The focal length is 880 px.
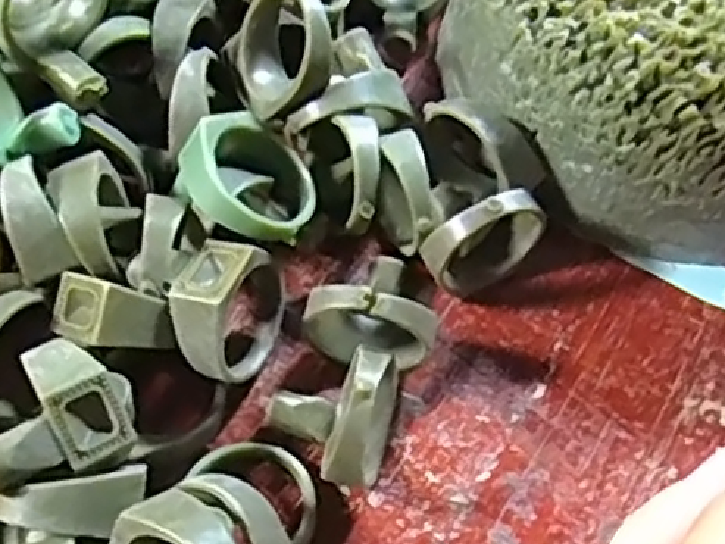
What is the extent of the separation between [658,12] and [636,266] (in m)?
0.055

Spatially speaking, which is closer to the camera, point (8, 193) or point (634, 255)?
point (8, 193)

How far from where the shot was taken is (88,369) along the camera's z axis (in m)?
0.153

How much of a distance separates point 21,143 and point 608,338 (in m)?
0.127

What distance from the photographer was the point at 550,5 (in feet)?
0.574

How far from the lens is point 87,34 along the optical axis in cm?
19.2

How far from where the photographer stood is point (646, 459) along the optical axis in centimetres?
17.6

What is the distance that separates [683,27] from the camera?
16.7 centimetres

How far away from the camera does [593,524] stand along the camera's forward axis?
170 millimetres

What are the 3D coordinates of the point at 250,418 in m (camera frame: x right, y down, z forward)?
(-0.023, 0.030, 0.181)

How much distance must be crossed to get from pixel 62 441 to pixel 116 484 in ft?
0.039

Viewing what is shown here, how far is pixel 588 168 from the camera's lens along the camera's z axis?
7.20 inches

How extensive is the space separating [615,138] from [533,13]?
0.030 metres

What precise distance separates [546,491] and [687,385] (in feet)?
0.126

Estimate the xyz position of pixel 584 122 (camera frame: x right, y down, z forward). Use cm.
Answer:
(4.4, -3.0, 17.4)

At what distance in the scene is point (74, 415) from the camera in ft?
0.499

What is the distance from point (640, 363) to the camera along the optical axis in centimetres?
18.5

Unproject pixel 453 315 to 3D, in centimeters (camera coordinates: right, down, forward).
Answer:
(2.0, 0.9, 19.1)

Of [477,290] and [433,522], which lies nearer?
[433,522]

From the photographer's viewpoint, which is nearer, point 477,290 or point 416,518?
point 416,518

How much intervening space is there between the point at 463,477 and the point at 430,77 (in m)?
0.100
